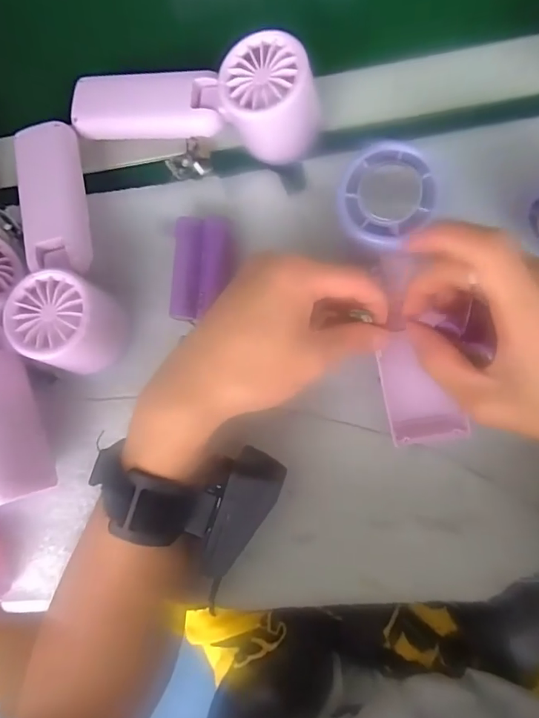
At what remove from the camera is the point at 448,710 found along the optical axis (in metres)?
0.282

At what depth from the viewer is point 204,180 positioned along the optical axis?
31.4 centimetres

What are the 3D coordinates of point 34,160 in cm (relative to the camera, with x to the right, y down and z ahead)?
(-15.4, -13.0, 29.6)

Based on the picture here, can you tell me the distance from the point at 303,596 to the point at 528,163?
28.5 cm

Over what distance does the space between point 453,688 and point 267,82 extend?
1.315 ft

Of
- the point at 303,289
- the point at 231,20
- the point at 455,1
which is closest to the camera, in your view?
the point at 303,289

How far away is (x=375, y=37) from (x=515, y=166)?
25.07 inches

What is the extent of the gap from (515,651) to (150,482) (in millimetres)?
290

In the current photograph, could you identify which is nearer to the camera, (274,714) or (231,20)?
(274,714)

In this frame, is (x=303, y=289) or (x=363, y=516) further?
(x=363, y=516)

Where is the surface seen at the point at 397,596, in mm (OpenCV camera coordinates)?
(75, 139, 265)

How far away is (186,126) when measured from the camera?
1.015ft

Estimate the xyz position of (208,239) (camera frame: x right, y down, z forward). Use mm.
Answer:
(-39, -77, 290)

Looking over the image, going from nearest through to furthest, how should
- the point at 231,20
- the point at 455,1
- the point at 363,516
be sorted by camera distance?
the point at 363,516
the point at 231,20
the point at 455,1

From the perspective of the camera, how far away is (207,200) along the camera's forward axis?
311 mm

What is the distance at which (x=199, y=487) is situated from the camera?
23.9 cm

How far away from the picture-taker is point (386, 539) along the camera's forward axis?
0.270 metres

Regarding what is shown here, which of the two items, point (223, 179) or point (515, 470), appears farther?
point (223, 179)

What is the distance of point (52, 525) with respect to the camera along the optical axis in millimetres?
300

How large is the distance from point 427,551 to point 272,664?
189 mm

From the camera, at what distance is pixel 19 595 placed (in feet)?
0.994

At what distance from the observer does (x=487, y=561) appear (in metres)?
0.258

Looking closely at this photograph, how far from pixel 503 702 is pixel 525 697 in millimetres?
19
